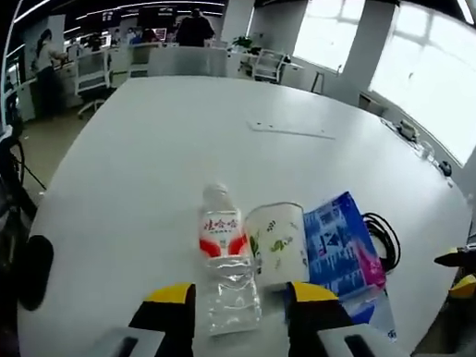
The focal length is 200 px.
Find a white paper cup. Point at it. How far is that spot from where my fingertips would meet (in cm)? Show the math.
Where the fingertips would meet: pixel (237, 274), depth ≈ 12.4 cm
White paper cup: pixel (275, 242), depth ≈ 17.5 cm
Forward = object depth − fingertip depth = 17.5 − 12.4 = 5.1 cm
Right of the fingertips ≈ 3.4 cm
Down from the fingertips ≈ -1.0 cm
Distance = √(forward² + right² + down²) = √(5.1² + 3.4² + (-1.0)²) = 6.2 cm
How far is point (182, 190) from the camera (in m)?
0.276
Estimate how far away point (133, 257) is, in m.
0.192
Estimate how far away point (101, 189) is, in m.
0.246
